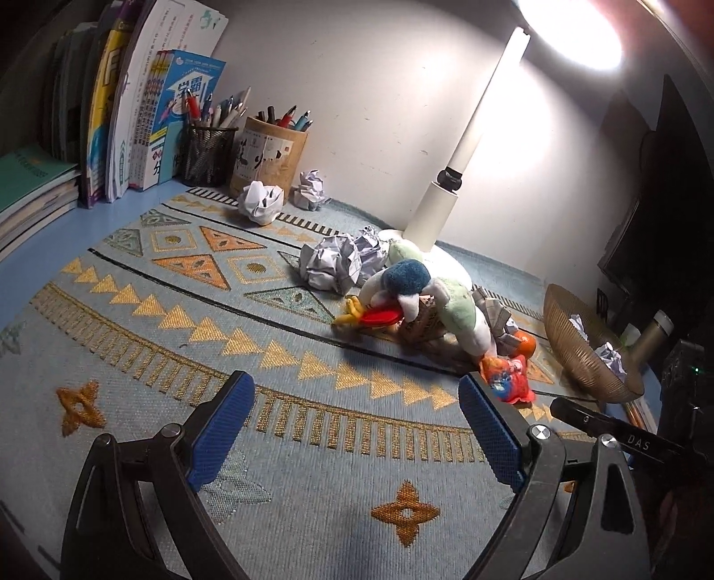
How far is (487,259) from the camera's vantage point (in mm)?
494

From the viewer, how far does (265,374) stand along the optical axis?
16.9cm

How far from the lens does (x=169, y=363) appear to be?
143 mm

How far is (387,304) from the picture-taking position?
205mm

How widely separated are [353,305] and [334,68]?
382 mm

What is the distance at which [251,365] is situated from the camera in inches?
6.74

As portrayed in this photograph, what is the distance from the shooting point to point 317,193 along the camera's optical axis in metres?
0.40

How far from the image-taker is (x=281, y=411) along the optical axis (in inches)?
6.04

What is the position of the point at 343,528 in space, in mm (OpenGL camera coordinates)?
(-5, -121, -107)

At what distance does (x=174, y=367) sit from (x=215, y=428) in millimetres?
98

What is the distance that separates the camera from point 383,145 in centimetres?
39.3

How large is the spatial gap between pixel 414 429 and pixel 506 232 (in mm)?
438

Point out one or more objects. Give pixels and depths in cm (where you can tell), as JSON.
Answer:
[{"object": "home study desk", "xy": [27, 254]}, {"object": "patterned mat", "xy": [179, 321], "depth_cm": 17.1}]

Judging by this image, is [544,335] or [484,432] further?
[544,335]

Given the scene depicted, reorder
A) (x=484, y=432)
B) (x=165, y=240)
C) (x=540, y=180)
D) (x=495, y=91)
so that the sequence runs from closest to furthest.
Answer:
(x=484, y=432), (x=165, y=240), (x=495, y=91), (x=540, y=180)

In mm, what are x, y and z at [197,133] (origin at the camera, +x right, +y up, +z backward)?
(-240, 254, -316)

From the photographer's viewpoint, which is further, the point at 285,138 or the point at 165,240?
the point at 285,138

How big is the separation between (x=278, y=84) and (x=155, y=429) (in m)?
0.47
